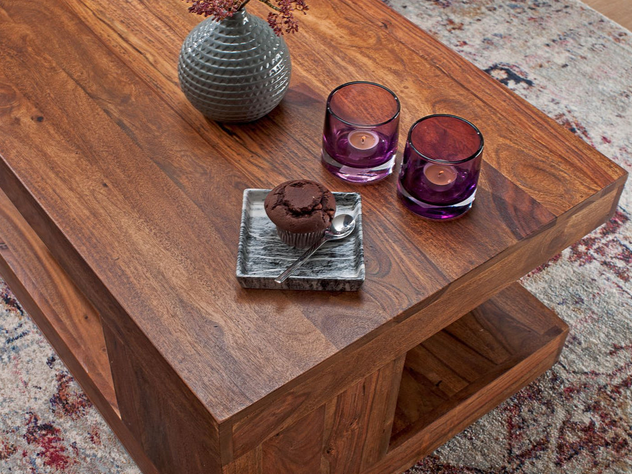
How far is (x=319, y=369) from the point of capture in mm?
927

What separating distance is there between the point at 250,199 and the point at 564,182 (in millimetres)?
419

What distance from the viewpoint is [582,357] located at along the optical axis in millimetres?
1497

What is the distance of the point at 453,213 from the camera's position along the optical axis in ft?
3.56

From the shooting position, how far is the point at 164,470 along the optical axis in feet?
3.97

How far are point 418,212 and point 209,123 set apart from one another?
341 mm

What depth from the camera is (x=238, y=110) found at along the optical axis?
118 centimetres

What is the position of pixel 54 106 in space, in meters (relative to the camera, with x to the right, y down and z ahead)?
(-0.38, -0.19, 1.22)

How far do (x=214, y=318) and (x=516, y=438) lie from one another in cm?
65

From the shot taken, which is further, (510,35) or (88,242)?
(510,35)

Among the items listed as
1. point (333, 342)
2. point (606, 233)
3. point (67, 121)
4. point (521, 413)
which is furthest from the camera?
point (606, 233)

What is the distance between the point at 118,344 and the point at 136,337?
16cm

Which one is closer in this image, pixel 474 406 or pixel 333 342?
pixel 333 342

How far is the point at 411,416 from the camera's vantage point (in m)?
1.28

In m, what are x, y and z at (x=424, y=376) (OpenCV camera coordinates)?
(0.17, 0.22, 1.34)

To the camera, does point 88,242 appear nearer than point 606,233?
Yes

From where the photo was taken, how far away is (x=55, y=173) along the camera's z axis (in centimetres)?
112

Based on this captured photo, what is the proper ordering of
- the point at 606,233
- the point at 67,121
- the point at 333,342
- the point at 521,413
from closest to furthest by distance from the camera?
the point at 333,342 < the point at 67,121 < the point at 521,413 < the point at 606,233

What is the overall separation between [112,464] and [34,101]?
0.57 metres

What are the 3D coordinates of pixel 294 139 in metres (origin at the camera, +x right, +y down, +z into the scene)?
(-0.03, -0.14, 1.20)

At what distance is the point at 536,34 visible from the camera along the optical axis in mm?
2158

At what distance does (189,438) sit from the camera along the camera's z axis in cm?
103

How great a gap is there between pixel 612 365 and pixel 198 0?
0.94m
